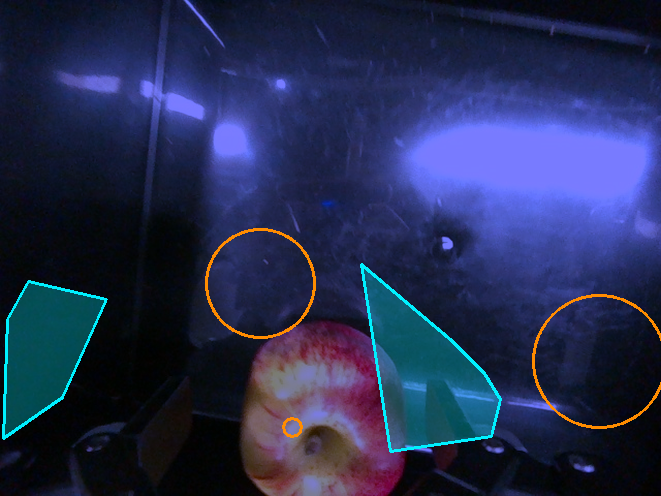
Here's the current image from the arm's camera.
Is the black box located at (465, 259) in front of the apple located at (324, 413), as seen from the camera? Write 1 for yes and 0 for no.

0

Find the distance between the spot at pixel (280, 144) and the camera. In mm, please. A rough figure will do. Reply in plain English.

Estimated at 195 mm.

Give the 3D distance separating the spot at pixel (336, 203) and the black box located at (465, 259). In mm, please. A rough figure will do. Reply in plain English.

approx 69 mm

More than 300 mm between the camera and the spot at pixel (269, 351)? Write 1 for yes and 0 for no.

0

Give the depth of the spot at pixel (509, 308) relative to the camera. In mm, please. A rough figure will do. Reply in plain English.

The camera is 201 mm from the spot at pixel (509, 308).

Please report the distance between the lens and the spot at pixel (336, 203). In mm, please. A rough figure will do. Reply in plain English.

Around 198 mm.

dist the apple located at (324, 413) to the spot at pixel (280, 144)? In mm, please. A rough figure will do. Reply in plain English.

Somewhere around 124 mm.

